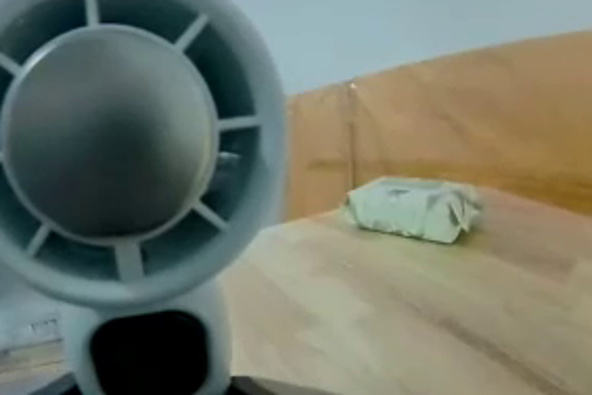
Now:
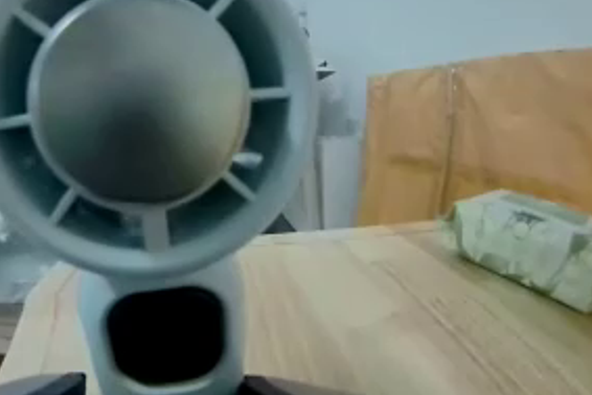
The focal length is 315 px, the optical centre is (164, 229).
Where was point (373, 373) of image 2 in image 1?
[308, 298]
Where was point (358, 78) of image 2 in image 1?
hidden
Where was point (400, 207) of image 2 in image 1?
[321, 202]
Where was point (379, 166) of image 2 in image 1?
[299, 171]
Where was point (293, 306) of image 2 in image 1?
[253, 277]
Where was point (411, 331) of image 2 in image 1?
[328, 275]
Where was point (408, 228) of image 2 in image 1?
[323, 216]
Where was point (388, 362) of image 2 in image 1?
[316, 292]
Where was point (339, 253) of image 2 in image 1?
[276, 242]
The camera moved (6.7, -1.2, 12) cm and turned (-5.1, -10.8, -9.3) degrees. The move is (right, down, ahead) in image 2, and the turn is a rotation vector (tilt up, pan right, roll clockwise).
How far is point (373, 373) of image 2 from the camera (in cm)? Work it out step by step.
In image 1: (308, 298)
Lens distortion: too large to triangulate
Depth ~ 15.7 cm
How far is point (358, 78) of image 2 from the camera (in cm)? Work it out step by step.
In image 1: hidden, so can't triangulate
Depth ~ 108.3 cm
